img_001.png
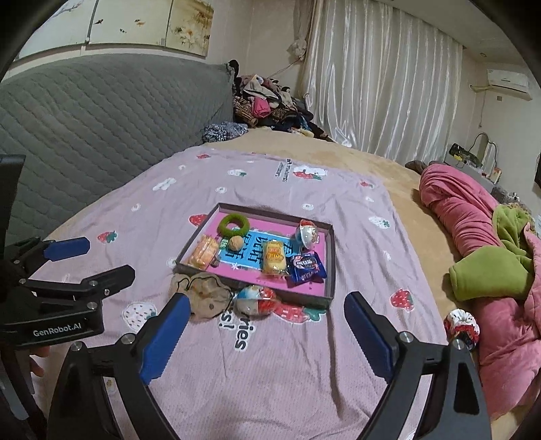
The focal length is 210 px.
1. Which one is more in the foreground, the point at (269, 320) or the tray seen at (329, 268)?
The point at (269, 320)
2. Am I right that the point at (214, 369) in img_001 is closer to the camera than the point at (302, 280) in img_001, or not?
Yep
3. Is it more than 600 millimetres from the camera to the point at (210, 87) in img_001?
Yep
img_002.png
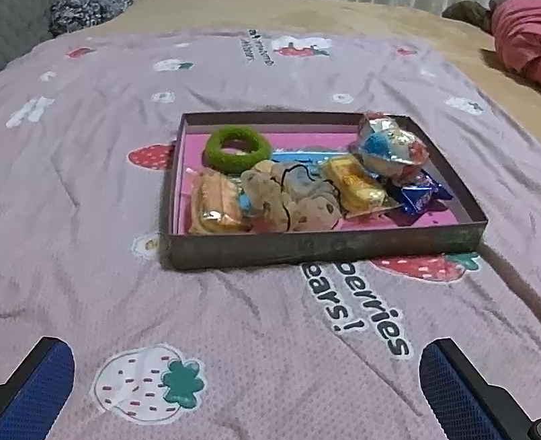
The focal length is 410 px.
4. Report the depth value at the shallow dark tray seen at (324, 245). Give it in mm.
About 350 millimetres
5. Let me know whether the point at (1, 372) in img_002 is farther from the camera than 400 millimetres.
Nope
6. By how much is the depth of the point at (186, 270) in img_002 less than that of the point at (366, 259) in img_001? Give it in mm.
119 millimetres
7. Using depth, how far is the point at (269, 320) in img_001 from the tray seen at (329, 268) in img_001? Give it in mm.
About 176 millimetres
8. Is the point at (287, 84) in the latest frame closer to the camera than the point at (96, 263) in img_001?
Nope
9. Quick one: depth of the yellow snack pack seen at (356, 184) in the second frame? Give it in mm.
About 399 millimetres
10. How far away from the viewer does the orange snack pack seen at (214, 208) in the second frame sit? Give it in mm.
About 350 millimetres
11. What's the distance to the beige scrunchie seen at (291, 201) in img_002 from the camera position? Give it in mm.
About 359 millimetres
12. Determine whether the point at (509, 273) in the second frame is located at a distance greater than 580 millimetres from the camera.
Nope
